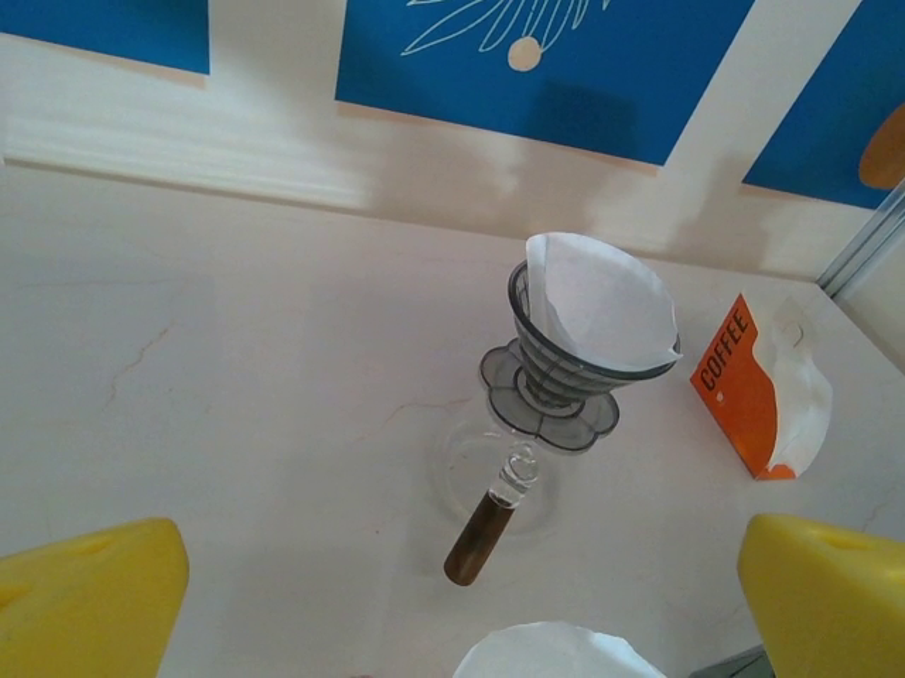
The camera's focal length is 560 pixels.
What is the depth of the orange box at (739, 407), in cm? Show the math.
Physical size ≈ 14.5 cm
Edges: (718, 332), (759, 479)
Size in pixels = sqrt((759 - 718)^2 + (479 - 332)^2) = 153 px
Depth = focal length * physical size / size in pixels = 560 * 14.5 / 153 = 53.1 cm
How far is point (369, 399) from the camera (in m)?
0.474
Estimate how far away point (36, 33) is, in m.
0.511
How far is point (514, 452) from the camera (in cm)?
33.8
